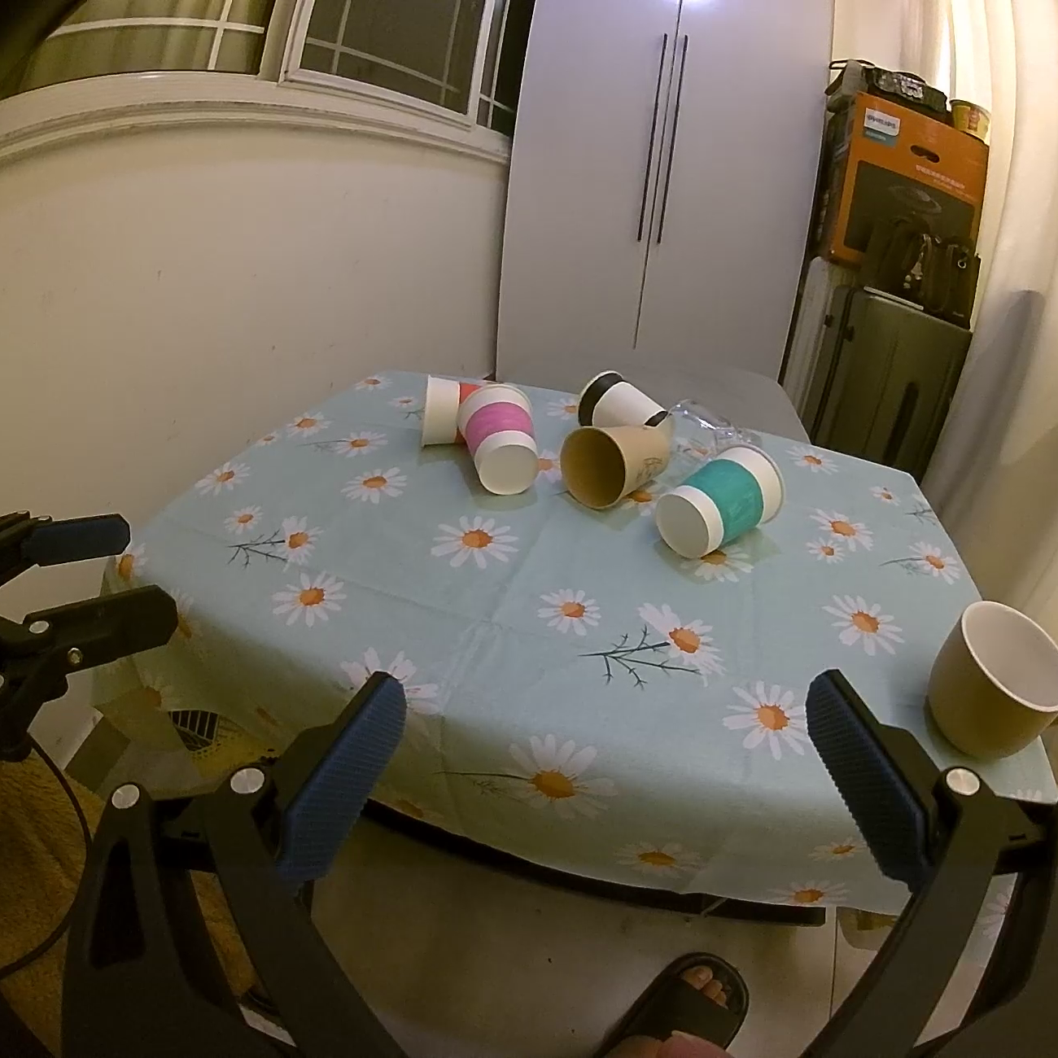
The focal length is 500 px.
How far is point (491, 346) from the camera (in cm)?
171.7
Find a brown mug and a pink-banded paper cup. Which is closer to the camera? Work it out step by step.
Brown mug: at (1012, 655), depth ≈ 25.2 cm
Pink-banded paper cup: at (496, 427), depth ≈ 41.4 cm
Compare the depths: 25.2 < 41.4
Answer: brown mug
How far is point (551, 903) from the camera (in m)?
0.489
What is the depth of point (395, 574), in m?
0.331
